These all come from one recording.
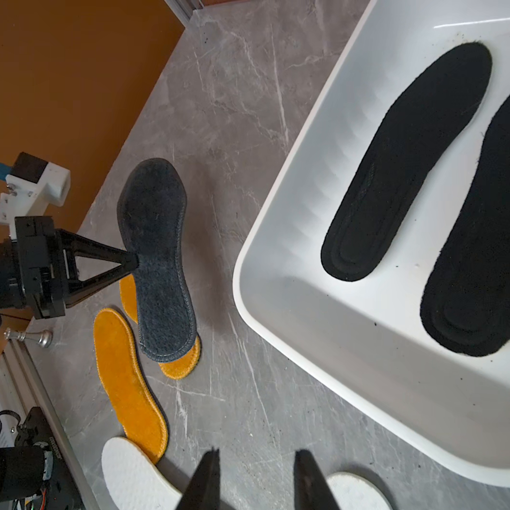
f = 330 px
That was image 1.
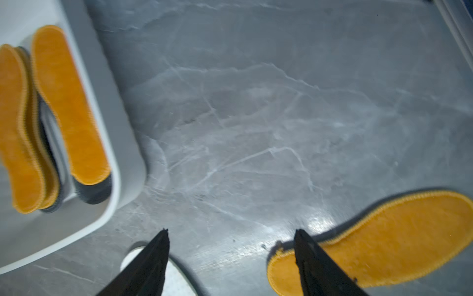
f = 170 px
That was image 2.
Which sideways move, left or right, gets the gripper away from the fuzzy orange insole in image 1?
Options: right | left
right
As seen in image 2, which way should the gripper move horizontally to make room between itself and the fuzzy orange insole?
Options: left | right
right
